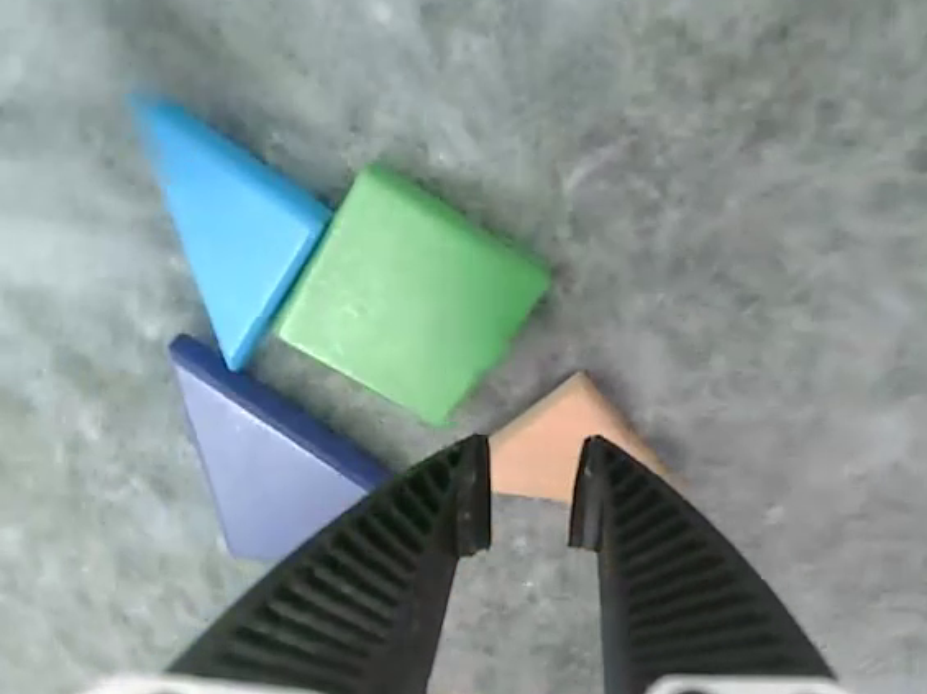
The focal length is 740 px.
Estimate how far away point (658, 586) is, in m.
0.093
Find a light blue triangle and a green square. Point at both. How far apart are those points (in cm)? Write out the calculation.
Light blue triangle: pixel (250, 227), depth ≈ 12.3 cm
Green square: pixel (410, 301), depth ≈ 12.8 cm
Gap in the image plane ≈ 2.8 cm
Depth gap = 12.8 - 12.3 = 0.5 cm
Distance = √(gap in the image plane² + depth gap²) = √(2.8² + 0.5²) = 2.8 cm
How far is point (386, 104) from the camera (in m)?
0.123
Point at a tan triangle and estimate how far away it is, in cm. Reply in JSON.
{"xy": [537, 448], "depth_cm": 14.1}
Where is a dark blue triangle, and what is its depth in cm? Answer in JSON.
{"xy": [286, 474], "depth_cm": 14.4}
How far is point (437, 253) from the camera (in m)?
0.125
